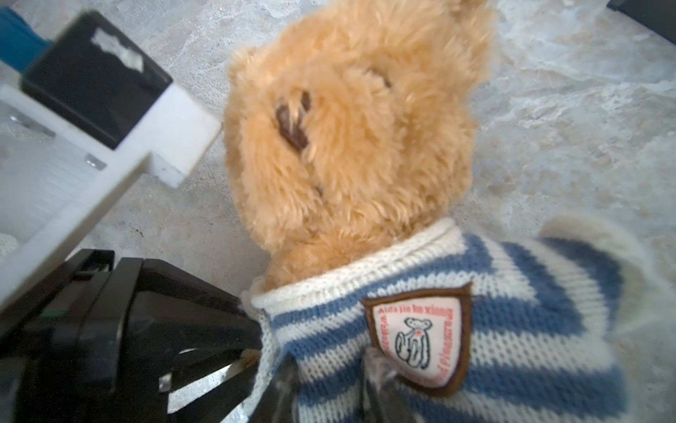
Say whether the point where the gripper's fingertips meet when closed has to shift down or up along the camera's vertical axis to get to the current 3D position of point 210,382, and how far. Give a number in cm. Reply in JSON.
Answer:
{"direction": "down", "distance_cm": 4.6}

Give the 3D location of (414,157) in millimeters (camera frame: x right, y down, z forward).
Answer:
(31, -23, 83)

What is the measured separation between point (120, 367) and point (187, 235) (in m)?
0.130

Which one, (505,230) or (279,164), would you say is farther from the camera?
(505,230)

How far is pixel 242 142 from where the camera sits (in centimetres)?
8.8

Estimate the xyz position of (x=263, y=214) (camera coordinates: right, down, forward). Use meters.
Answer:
(-0.022, -0.004, 0.086)

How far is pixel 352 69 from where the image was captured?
80 millimetres

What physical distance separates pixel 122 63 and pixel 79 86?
0.014 meters

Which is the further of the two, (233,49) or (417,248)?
(233,49)

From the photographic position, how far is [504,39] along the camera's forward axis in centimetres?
18.6

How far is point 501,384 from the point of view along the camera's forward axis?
0.230ft

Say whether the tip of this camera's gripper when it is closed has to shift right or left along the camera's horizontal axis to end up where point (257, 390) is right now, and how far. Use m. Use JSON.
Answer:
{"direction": "left", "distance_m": 0.030}

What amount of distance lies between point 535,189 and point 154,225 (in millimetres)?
283

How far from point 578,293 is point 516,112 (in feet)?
0.490

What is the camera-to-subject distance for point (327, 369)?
0.265ft

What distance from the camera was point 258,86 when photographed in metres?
0.087

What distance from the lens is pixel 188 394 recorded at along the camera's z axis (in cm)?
15.8

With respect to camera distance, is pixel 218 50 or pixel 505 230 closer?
pixel 505 230

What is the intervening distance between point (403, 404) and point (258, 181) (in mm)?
78

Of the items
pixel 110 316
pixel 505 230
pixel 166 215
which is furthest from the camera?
pixel 166 215

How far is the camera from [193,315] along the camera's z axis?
0.293 ft

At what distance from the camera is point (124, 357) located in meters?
0.071

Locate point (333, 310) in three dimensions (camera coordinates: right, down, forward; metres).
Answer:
(0.003, 0.027, 0.084)

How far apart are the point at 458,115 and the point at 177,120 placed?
102 mm

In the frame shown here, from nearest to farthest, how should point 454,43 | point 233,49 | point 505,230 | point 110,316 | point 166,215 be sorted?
point 110,316
point 454,43
point 505,230
point 166,215
point 233,49

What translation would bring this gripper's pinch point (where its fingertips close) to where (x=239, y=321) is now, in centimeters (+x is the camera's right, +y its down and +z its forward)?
(-3.7, -1.2, 1.1)

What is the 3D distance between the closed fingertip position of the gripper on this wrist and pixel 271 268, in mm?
41
